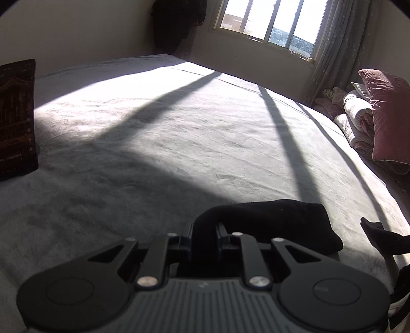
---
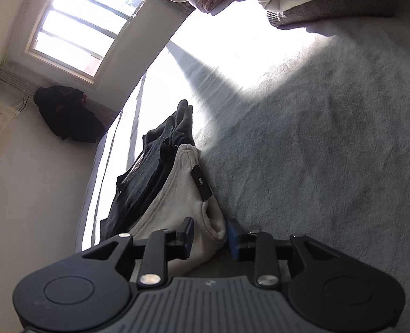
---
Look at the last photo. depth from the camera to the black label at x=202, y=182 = 17.8 centimeters
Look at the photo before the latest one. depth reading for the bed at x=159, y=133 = 33.0 centimeters
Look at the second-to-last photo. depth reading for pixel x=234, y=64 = 214.4 centimeters
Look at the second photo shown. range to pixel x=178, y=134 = 27.9 centimeters
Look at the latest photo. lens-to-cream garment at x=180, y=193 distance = 18.9 centimeters
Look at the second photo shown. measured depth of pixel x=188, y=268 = 14.8 centimeters
